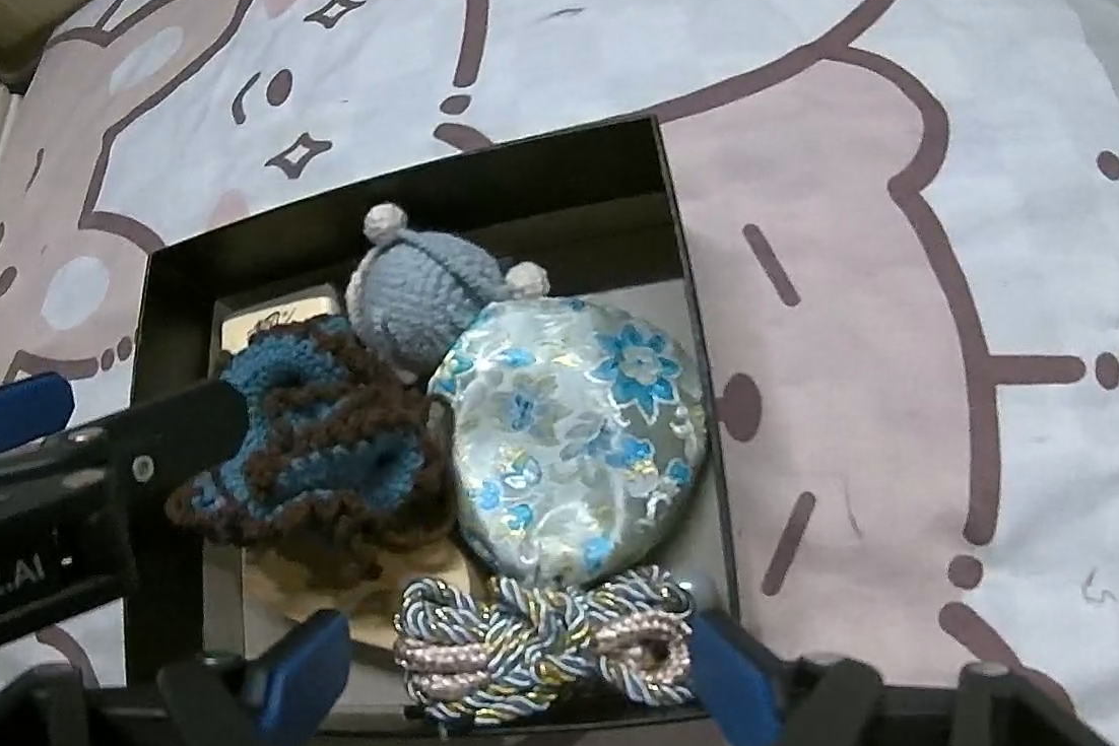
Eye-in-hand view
* **the blue floral pouch at <581, 422> grip opening:** 3 inches
* **camera depth of the grey crochet ball at <417, 289>:** 9 inches
* **measured depth of the black box at <581, 202>:** 10 inches
